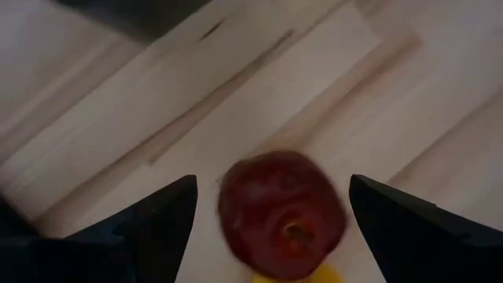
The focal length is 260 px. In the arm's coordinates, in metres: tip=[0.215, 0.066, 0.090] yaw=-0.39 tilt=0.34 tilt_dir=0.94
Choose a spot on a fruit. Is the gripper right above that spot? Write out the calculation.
Fruit: at (281, 215)
Spot straight below the gripper: (270, 180)
Error right in the image ~ 0.005 m
Error up in the image ~ -0.017 m
Image right, in the arm's axes = (cos(yaw), sin(yaw)) = (cos(-0.39), sin(-0.39)) = (0.925, -0.380)
Image up, in the arm's axes = (-sin(yaw), cos(yaw)) = (0.380, 0.925)
Move = error right * image right + error up * image up = 0.005 * (0.925, -0.380) + (-0.017) * (0.380, 0.925) = (-0.002, -0.018) m
Target = tip + move = (0.215, 0.066) + (-0.002, -0.018) = (0.213, 0.048) m
Distance to move = sqrt((-0.002)**2 + (-0.018)**2) = 0.018 m
Lined up (within 0.02 m)? 0.018 < 0.02, so yes
